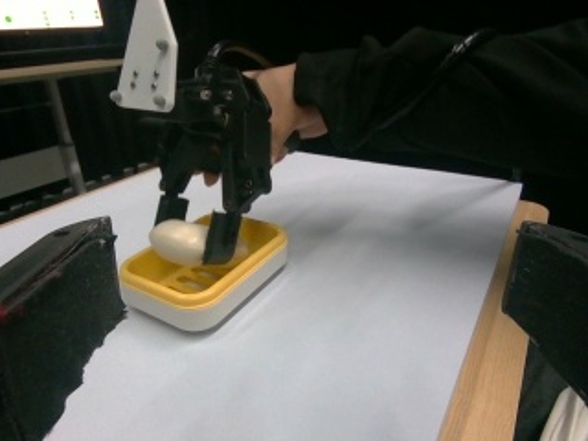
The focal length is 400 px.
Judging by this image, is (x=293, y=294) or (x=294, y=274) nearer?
(x=293, y=294)

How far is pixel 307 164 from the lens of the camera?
2.116 ft

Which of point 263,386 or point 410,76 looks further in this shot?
point 410,76

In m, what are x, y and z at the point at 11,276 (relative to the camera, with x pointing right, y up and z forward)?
(-0.046, -0.009, 0.063)

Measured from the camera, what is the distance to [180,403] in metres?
0.23

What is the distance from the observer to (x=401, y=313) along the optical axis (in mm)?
309

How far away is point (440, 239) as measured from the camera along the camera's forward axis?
0.41m

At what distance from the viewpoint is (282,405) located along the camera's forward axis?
23.4 centimetres

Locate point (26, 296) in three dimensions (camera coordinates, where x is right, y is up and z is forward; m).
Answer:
(-0.042, -0.012, 0.060)

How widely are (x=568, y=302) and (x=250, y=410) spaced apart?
0.644 ft

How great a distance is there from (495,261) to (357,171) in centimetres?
27.5

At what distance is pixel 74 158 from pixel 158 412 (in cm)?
187.8

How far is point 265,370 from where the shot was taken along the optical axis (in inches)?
10.21

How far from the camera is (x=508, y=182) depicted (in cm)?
55.2

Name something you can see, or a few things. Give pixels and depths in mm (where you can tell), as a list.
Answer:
- white soap bar (180, 239): 281 mm
- yellow soap dish (201, 280)

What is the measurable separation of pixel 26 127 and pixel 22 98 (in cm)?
14.4

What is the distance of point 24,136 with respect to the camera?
1957 millimetres

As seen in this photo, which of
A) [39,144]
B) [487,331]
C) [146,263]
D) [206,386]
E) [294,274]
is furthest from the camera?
[39,144]
